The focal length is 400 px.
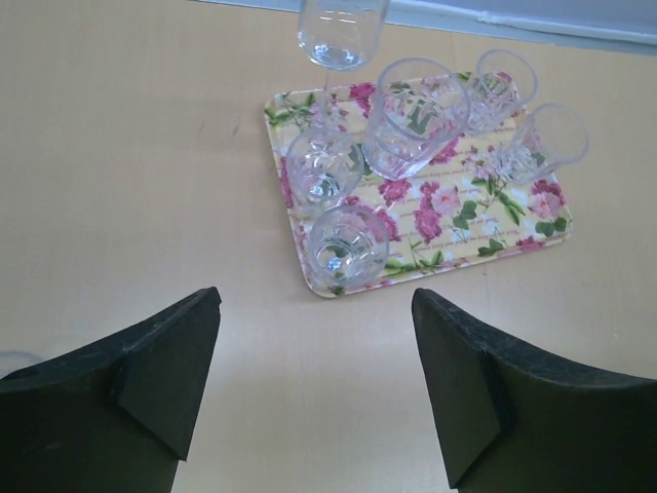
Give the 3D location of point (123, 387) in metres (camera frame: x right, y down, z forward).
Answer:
(-0.043, 0.028, 0.082)

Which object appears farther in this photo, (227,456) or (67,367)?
(227,456)

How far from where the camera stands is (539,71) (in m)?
0.496

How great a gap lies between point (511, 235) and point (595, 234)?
107 millimetres

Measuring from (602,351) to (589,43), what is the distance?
407 millimetres

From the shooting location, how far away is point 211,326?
14.0 centimetres

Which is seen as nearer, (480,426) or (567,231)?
(480,426)

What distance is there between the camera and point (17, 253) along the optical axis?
338 millimetres

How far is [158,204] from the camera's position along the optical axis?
0.369 metres

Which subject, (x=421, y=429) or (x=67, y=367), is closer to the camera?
(x=67, y=367)

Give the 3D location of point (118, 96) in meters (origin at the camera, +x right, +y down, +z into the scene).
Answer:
(-0.209, -0.153, 0.391)

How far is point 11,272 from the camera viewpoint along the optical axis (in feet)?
1.092

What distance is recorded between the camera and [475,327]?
102mm

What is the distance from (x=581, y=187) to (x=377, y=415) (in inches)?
13.65

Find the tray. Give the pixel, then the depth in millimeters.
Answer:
(452, 205), 417 millimeters

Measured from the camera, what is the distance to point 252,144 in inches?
15.80

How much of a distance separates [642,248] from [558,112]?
184 mm

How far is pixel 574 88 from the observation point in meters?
0.498
